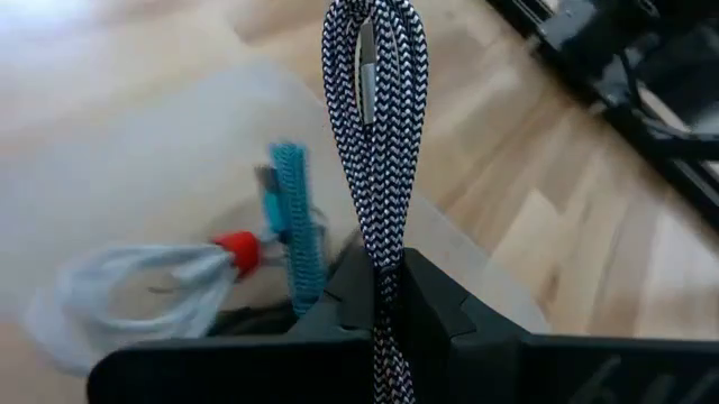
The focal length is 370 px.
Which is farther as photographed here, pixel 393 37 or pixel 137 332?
pixel 137 332

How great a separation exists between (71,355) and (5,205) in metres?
0.073

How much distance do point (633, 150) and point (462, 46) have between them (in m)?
0.247

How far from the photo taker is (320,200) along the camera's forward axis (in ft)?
0.741

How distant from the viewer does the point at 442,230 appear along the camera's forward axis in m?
0.255

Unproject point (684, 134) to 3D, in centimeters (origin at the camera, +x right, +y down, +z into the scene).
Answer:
(36.0, -7.9, 40.1)

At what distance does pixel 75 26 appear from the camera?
21.0cm

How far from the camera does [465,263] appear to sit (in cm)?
25.1

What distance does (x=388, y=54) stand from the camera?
9.0 cm

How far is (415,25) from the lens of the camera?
0.294 feet

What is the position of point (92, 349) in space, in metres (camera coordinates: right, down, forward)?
(-0.110, 0.059, 0.147)

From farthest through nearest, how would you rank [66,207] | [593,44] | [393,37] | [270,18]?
[593,44] > [270,18] > [66,207] > [393,37]

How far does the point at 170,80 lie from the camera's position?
22.0 centimetres

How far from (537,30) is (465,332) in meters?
0.465

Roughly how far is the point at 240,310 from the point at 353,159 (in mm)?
117

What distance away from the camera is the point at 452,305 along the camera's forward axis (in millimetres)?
71

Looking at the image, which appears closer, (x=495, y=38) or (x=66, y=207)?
(x=66, y=207)
